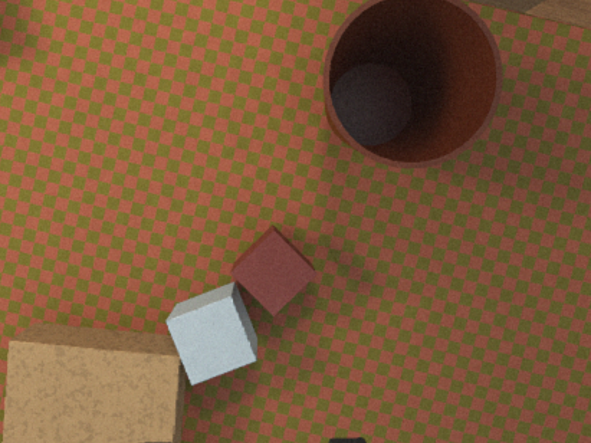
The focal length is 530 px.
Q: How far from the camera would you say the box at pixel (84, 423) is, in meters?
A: Roughly 0.333 m.
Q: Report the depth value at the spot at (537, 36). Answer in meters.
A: Roughly 0.368 m.
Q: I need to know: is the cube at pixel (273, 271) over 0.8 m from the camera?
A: No.
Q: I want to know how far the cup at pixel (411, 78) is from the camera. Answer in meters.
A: Roughly 0.350 m.
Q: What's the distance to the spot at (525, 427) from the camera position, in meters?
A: Roughly 0.394 m.
